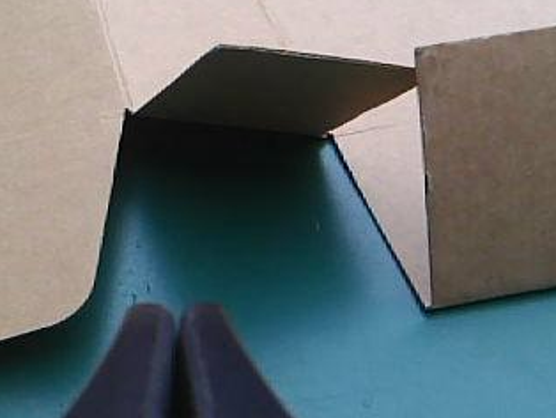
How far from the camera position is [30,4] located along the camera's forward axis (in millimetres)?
416

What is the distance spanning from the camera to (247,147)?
394mm

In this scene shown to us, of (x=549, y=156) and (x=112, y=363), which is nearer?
(x=112, y=363)

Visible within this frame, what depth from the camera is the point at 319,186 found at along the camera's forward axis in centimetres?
38.3

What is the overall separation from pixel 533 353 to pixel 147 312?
0.813 feet

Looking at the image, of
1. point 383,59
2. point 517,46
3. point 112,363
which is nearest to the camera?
point 112,363

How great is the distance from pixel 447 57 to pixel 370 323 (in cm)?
10.2

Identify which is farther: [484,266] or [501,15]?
[501,15]

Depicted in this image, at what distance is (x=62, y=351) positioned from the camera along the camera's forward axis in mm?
310

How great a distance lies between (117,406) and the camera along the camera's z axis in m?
0.091

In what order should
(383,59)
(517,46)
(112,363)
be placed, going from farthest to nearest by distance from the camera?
1. (383,59)
2. (517,46)
3. (112,363)

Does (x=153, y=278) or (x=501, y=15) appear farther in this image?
(x=501, y=15)

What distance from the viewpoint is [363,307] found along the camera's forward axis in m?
0.341

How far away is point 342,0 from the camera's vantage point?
1.592ft

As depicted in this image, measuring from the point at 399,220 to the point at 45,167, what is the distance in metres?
0.148

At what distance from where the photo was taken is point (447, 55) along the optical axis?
302 mm

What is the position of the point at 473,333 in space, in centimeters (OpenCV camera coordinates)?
(7.0, 4.5, 33.9)

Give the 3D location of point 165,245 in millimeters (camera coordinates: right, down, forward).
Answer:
(-45, 15, 351)

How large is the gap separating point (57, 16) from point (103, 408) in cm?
35.2

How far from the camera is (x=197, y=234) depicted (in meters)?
0.356

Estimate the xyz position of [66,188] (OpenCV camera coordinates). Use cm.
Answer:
(-8.4, -0.8, 34.3)

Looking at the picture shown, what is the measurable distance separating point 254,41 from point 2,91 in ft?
0.447

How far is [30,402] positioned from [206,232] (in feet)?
0.327
